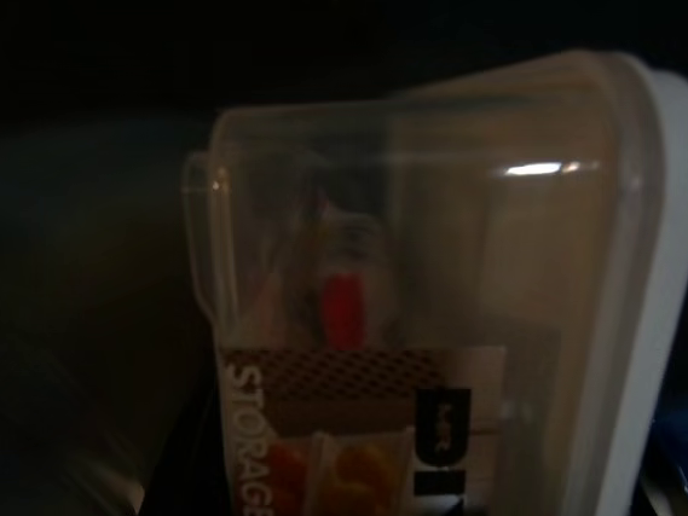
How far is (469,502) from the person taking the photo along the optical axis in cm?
6.9

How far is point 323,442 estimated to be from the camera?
2.65 inches

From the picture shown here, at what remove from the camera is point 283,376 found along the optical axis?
0.07 m

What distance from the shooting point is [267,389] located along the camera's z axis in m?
0.07

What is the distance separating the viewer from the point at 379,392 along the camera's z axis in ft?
0.22

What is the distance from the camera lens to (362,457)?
0.07 metres

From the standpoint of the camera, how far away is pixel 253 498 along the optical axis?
6.8 cm
